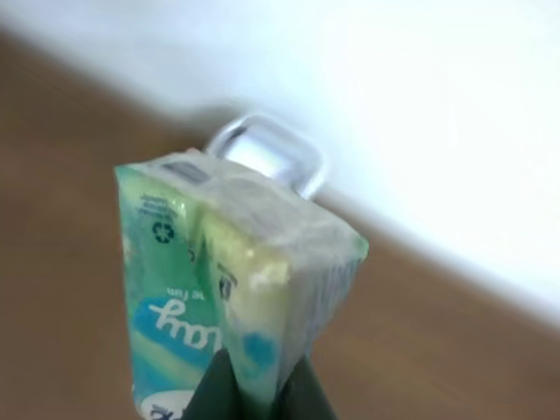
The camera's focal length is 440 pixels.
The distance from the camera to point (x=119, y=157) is 0.400 m.
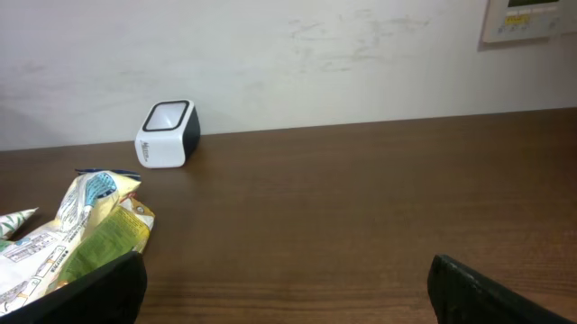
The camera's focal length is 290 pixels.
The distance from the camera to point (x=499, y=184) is 0.396 m.
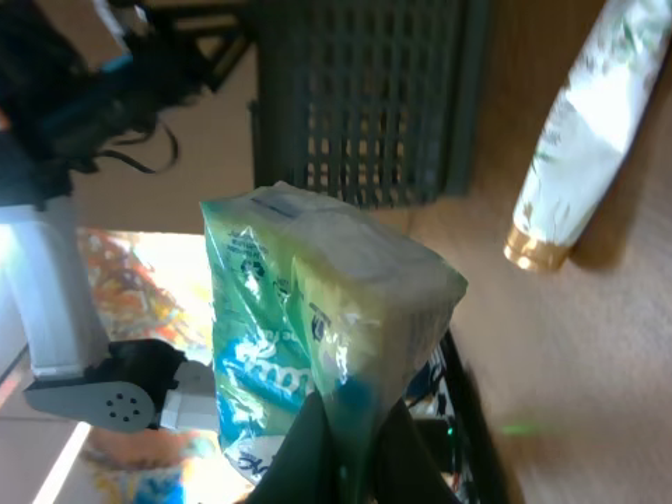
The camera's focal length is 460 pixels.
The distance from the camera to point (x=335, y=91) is 0.554 m.
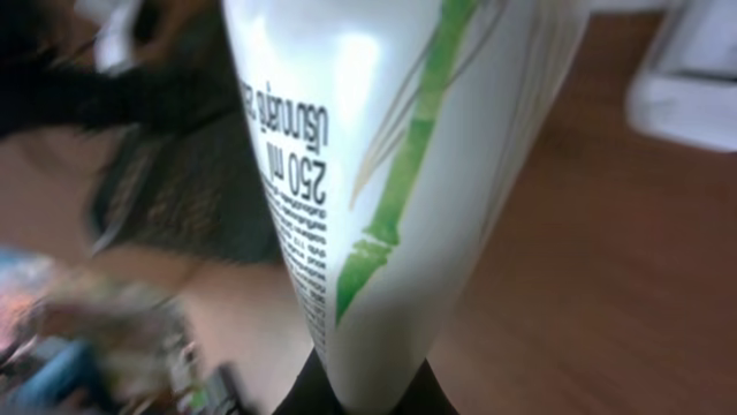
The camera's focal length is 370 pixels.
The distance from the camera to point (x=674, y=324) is 0.303 m.
